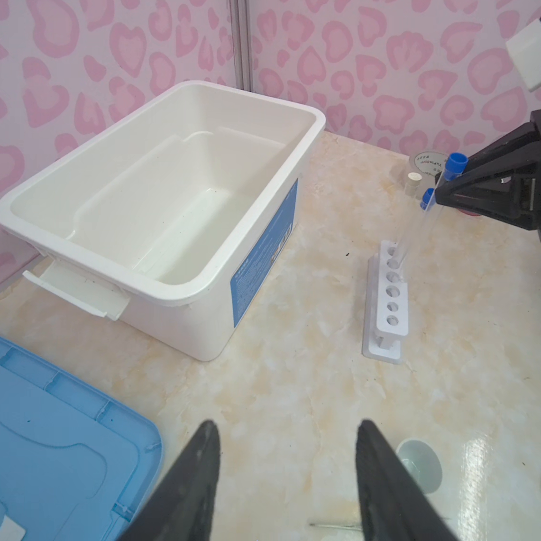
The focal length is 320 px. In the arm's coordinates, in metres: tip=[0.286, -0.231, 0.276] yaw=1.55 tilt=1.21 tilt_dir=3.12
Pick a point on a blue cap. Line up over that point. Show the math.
Blue cap: pixel (456, 162)
Spot straight below the gripper: (278, 527)
Offset right in the picture ≈ 0.150 m
Offset up in the picture ≈ 0.211 m
Picture right, in the arm's axes = (cos(yaw), sin(yaw)) = (cos(1.55), sin(1.55)) = (0.021, 1.000)
Picture up, in the arm's axes = (-sin(yaw), cos(yaw)) = (-1.000, 0.021)
Move = offset right × picture right + offset up × picture up = 0.150 × (0.021, 1.000) + 0.211 × (-1.000, 0.021) = (-0.208, 0.154) m
Goal = tip + move = (0.286, -0.231) + (-0.208, 0.154) = (0.078, -0.077) m
Distance to move = √((-0.208)² + 0.154²) = 0.259 m
Lined up before the move (within 0.02 m)? 0.259 ≥ 0.02, so no
